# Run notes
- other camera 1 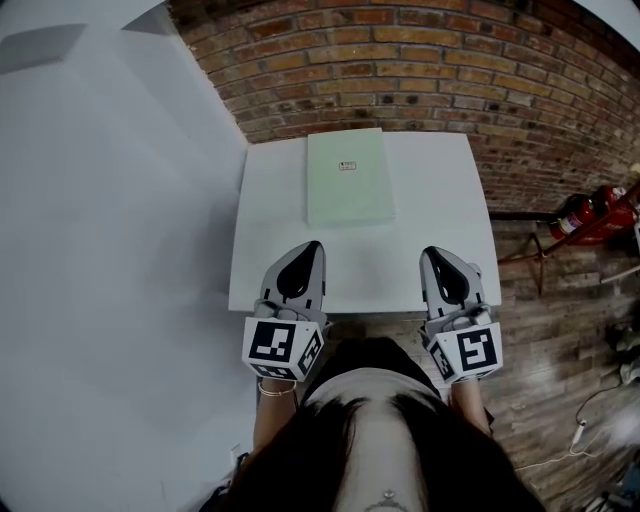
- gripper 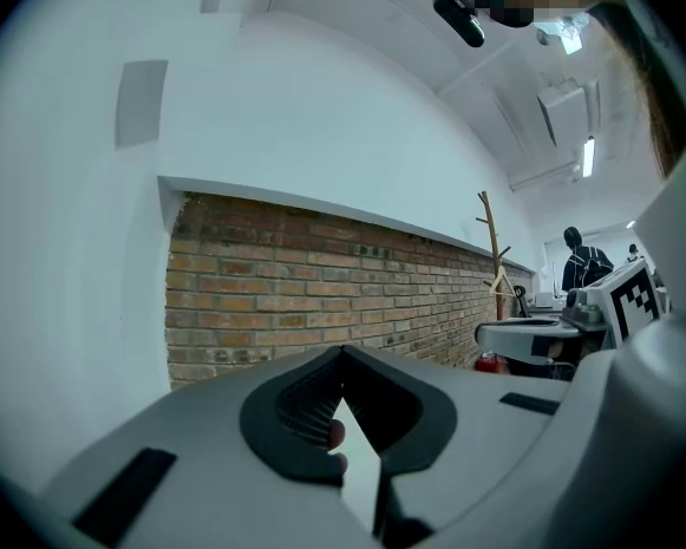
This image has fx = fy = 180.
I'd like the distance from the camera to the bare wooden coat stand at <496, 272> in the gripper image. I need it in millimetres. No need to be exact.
813mm

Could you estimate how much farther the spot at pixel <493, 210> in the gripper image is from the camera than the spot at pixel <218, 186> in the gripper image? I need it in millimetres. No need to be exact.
1067mm

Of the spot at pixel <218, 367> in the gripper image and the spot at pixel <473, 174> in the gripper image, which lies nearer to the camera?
the spot at pixel <218, 367> in the gripper image

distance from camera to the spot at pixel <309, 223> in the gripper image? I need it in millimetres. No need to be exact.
663mm

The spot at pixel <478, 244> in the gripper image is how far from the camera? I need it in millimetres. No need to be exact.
1104mm

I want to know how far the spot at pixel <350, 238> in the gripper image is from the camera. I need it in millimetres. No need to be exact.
746mm

